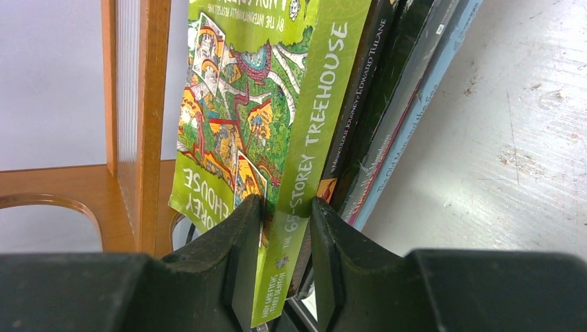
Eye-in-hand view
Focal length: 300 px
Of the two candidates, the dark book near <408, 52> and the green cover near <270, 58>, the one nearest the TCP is the green cover.
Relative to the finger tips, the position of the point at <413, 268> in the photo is lower.
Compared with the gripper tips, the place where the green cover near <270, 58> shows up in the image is higher.
